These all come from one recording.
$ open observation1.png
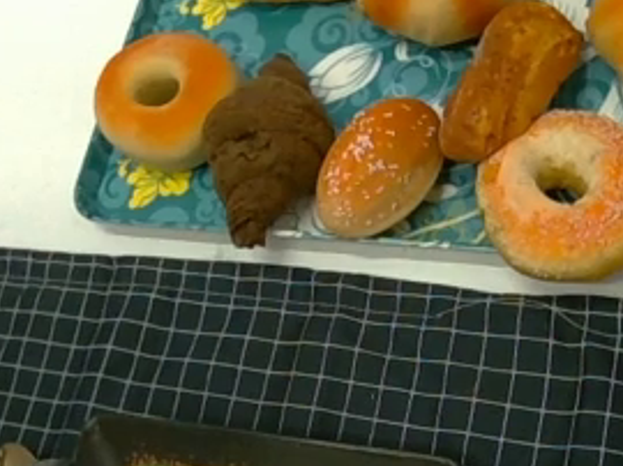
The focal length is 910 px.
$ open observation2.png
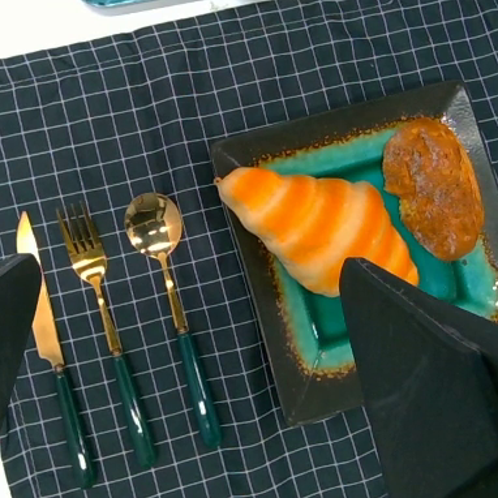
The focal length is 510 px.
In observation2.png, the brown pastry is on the right.
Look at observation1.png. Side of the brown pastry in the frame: right.
